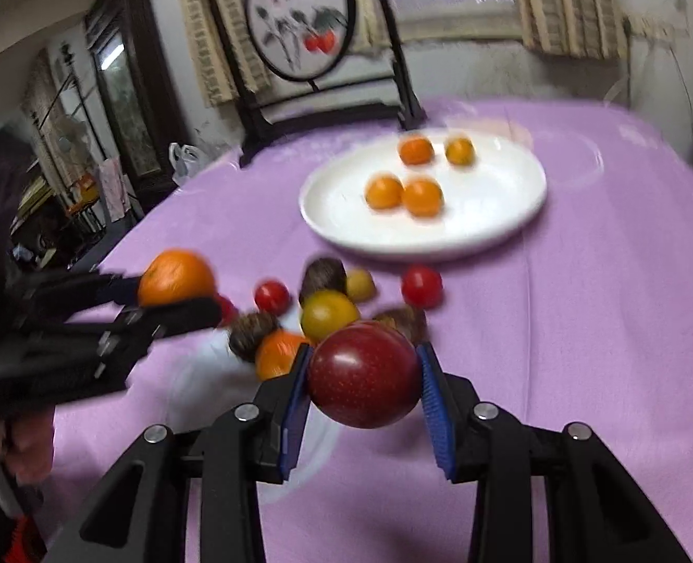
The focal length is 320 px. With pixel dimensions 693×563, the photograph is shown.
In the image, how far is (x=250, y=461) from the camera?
0.066m

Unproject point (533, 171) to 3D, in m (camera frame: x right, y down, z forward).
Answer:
(0.187, -0.110, 0.269)

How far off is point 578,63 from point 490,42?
31.1 cm

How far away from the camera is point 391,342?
0.100 meters

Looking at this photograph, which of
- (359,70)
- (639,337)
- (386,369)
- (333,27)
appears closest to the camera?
(386,369)

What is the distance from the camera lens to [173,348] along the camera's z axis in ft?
0.859

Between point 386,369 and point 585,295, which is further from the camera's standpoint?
point 585,295

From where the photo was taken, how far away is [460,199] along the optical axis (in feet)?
0.995

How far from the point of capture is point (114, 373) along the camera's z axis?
0.306 feet

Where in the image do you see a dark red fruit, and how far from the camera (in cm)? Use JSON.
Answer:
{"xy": [364, 373], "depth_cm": 9.2}

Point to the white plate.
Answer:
(503, 212)

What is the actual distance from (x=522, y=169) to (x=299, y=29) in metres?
0.447

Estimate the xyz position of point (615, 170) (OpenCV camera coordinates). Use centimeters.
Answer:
(30.8, -12.7, 25.6)

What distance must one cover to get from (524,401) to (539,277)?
10.1 cm

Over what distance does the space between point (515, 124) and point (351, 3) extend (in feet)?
1.009

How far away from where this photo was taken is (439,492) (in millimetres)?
130

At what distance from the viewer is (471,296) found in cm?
21.7

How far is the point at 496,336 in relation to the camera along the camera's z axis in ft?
0.613

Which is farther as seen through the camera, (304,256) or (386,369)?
(304,256)
